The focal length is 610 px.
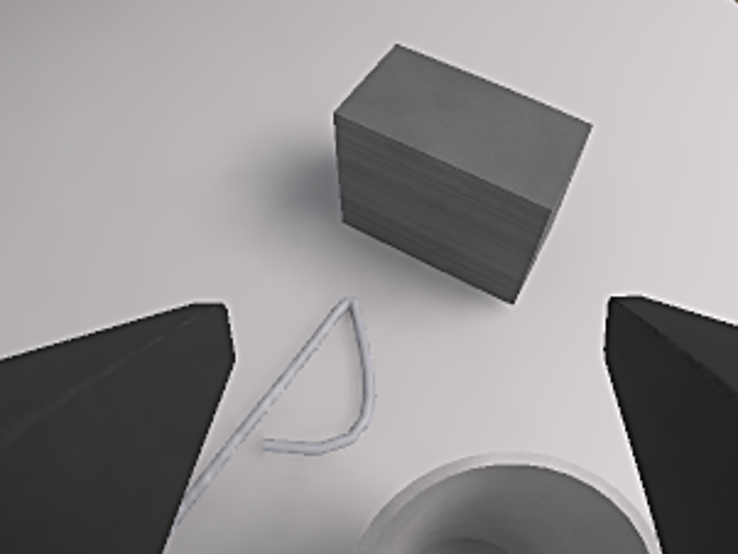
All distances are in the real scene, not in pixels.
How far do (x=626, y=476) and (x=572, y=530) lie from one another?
0.077 meters

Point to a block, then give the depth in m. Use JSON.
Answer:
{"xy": [454, 167], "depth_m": 0.199}

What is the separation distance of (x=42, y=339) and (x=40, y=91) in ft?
0.538

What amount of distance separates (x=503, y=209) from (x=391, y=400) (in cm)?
8.6

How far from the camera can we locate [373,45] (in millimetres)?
331

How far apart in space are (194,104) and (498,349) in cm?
20.3

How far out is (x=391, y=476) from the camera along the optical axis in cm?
21.9

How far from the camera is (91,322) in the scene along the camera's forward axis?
0.823 ft

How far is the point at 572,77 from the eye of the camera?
31.9 centimetres

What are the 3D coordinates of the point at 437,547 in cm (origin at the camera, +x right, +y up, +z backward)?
(2.2, -9.7, -20.2)

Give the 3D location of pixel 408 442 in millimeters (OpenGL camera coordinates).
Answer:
(14, -63, -225)

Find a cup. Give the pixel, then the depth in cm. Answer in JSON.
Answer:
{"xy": [503, 552], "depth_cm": 20.0}

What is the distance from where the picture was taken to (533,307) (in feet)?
0.823

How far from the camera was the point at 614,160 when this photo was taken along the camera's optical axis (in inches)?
11.36

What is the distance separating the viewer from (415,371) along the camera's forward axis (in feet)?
0.784

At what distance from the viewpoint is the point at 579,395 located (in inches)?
9.10
